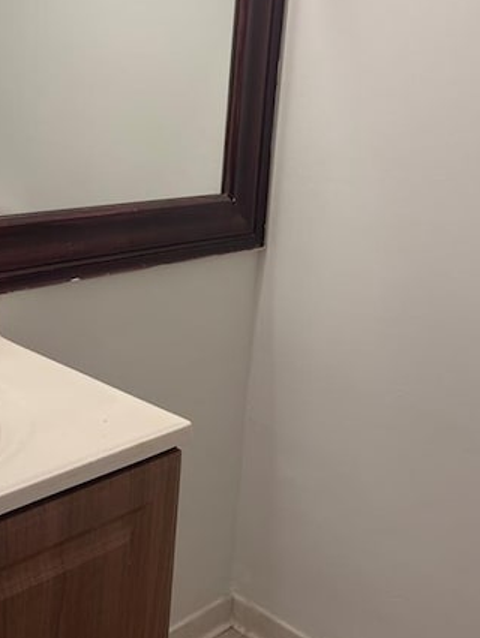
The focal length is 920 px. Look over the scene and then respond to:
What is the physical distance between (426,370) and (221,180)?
1.82 ft

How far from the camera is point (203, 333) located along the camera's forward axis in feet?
6.33

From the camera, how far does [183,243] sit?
1.80 metres

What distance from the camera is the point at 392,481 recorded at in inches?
74.8

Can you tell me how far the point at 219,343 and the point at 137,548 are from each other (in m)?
0.80

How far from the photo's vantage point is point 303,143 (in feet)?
6.18

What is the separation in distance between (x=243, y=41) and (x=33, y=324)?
0.72 metres

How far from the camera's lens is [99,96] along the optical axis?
1852 millimetres

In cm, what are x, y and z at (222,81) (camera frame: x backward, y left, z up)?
(-186, 3, 49)

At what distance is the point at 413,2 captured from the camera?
1.66 meters

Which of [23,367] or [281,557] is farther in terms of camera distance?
[281,557]

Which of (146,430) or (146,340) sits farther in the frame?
(146,340)

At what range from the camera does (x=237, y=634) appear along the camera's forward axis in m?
2.23

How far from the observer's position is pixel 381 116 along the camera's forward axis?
68.9 inches

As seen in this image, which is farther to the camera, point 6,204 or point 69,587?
point 6,204

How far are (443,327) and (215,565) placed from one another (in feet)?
2.68

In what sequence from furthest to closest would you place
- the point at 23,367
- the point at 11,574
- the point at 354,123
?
the point at 354,123
the point at 23,367
the point at 11,574

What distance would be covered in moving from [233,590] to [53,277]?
1.02 m

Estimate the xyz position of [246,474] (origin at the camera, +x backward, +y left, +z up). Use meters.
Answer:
(-2.16, -0.01, -0.35)

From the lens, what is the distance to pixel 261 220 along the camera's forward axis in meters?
1.97

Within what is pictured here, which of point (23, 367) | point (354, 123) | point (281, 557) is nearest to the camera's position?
point (23, 367)

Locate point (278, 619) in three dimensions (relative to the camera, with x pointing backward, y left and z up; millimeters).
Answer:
(-2170, -82, -668)

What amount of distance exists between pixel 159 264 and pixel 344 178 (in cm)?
41
